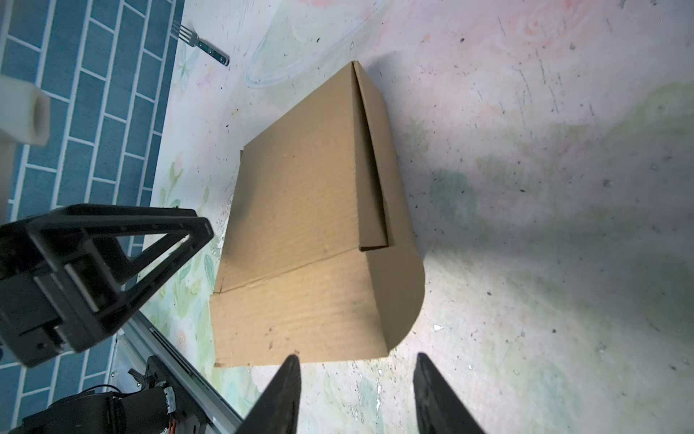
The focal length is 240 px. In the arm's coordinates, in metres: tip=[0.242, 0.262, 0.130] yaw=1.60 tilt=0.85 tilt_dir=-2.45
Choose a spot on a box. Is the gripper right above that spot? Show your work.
Box: pixel (319, 288)
Spot straight below the gripper: (380, 350)
Offset right in the image ≈ -0.036 m
Offset up in the image ≈ 0.025 m
Image right, in the arm's axes = (cos(yaw), sin(yaw)) = (cos(1.60), sin(1.60)) = (-0.029, 1.000)
Image up, in the arm's axes = (-sin(yaw), cos(yaw)) = (-1.000, -0.029)
Move = offset right · image right + offset up · image up = -0.036 · (-0.029, 1.000) + 0.025 · (-1.000, -0.029) = (-0.024, -0.037) m
New position = tip + move = (0.242, 0.262) + (-0.024, -0.037) = (0.218, 0.225) m
Length of the move = √((-0.024)² + (-0.037)²) = 0.044 m
Lined up (within 0.02 m)? 0.044 ≥ 0.02, so no
